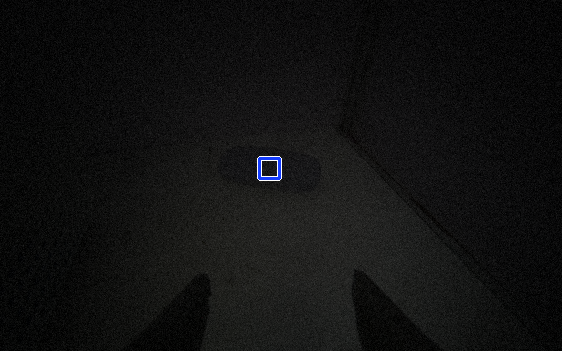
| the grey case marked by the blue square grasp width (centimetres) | 6 |
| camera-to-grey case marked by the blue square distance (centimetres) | 29 |
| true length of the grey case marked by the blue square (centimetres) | 16 |
